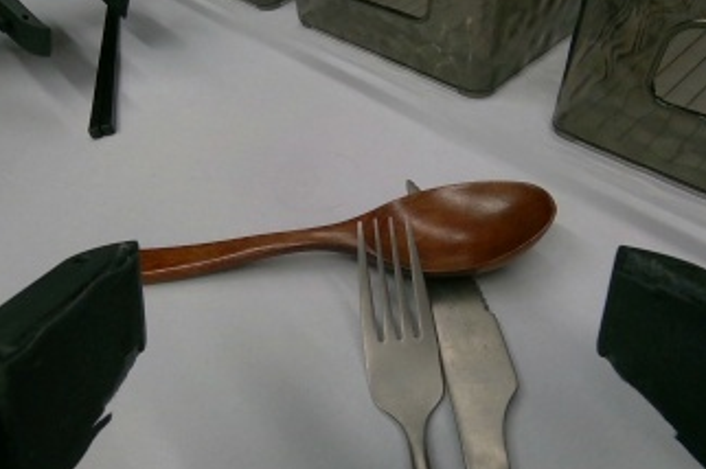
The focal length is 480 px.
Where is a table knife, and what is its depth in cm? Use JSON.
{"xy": [472, 345], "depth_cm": 15.2}
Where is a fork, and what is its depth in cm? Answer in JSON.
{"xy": [397, 327], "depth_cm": 16.2}
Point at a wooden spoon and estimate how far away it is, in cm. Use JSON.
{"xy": [479, 222], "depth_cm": 16.2}
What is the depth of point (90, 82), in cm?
30.7
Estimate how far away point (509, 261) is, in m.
0.172
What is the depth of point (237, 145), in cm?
24.1
